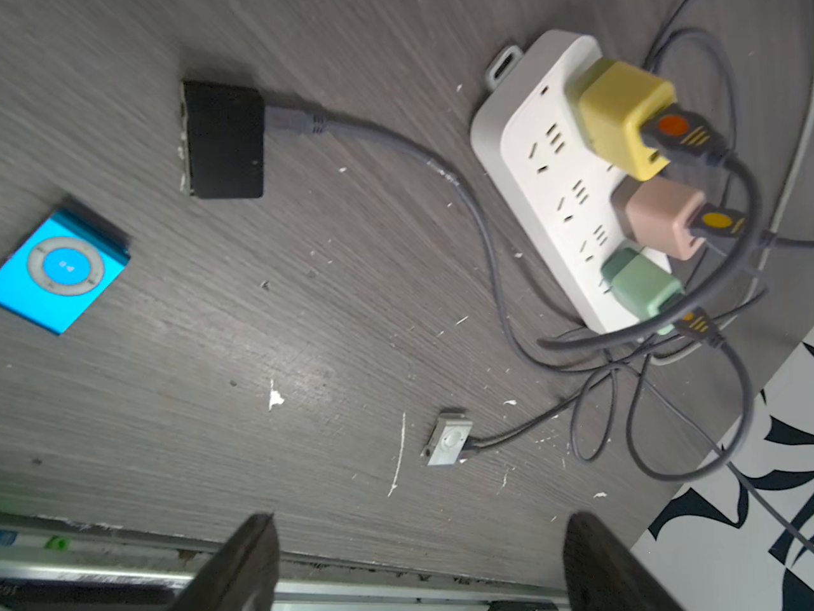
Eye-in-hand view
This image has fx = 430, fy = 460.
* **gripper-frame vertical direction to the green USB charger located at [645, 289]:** down
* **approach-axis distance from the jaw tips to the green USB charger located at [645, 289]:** 0.182 meters
